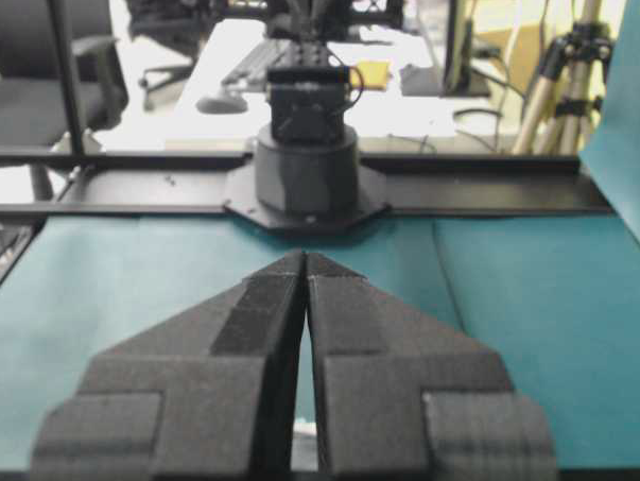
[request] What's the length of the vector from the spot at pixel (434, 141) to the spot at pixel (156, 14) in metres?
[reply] Around 2.467 metres.
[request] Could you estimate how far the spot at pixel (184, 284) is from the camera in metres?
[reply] Around 0.705 metres.
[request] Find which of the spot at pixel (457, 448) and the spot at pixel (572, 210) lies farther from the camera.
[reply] The spot at pixel (572, 210).
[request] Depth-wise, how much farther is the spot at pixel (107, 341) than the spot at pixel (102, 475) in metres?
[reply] Around 0.541 metres.
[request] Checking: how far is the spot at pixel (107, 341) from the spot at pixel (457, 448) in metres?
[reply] Around 0.584 metres.
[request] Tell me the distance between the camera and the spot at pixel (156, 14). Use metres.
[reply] Around 3.221 metres.
